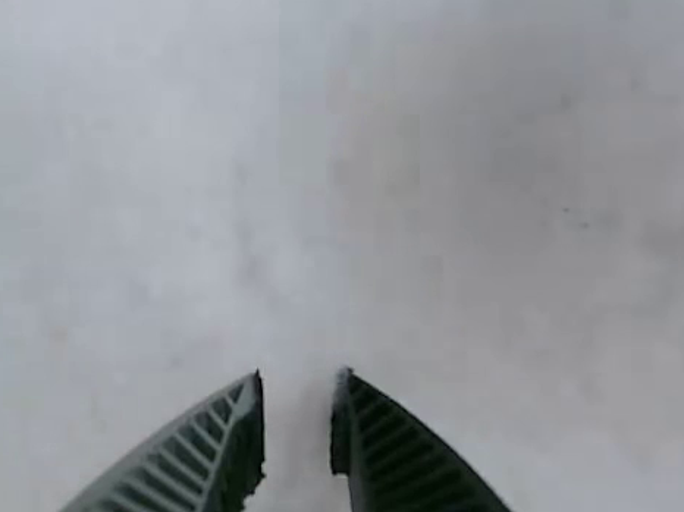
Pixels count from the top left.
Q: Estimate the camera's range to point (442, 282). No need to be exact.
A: 0.12 m.
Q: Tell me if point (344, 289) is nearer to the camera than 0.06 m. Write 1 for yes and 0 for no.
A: 0
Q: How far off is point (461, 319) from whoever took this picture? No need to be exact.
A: 0.12 m.
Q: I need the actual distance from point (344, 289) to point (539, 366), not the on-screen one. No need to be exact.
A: 0.04 m.
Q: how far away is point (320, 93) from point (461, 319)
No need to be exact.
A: 0.05 m.
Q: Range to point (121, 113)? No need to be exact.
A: 0.14 m.
